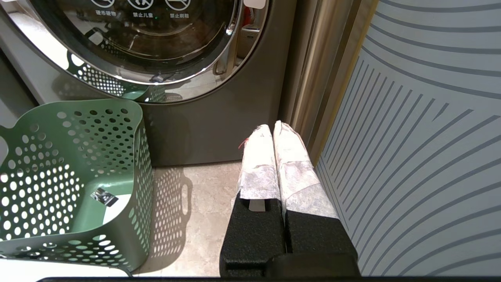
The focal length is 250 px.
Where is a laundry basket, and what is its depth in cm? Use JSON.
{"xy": [78, 156], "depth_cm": 74.2}
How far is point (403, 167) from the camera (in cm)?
22.2
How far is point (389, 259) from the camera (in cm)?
24.7
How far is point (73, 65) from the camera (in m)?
0.58
